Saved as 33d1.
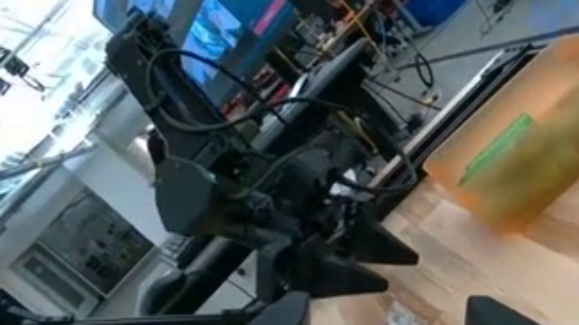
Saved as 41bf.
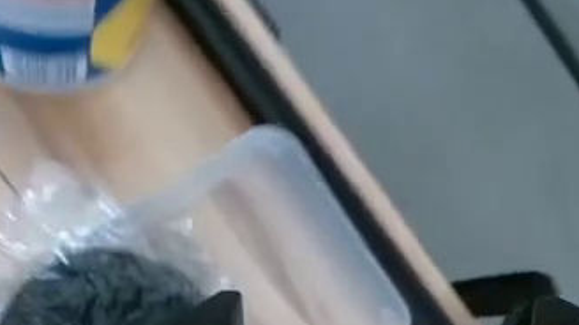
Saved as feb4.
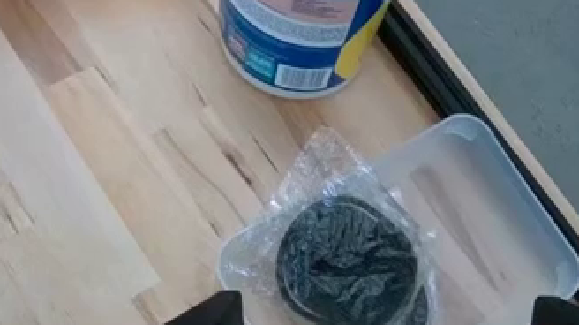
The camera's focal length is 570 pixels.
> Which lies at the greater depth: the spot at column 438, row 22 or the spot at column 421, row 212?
spot at column 438, row 22
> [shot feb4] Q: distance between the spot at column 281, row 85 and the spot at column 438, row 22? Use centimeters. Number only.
128.8
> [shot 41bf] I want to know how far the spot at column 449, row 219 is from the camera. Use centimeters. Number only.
146.6
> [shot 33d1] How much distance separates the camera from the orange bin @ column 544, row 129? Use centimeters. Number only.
45.3
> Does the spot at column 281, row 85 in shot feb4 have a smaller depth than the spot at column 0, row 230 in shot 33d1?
Yes.
